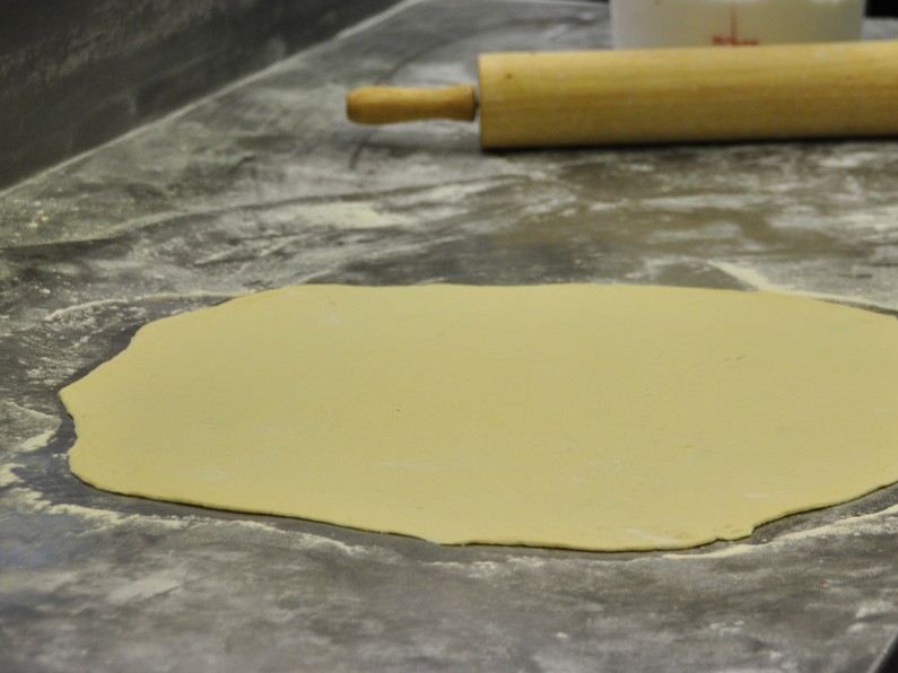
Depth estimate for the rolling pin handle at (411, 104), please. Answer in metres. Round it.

It's about 1.58 m away.

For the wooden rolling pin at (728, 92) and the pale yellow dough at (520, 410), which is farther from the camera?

The wooden rolling pin is the farther one.

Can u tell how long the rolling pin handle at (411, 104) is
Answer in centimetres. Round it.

around 10 cm

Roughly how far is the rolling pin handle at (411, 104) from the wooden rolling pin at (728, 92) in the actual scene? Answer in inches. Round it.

Roughly 9 in.

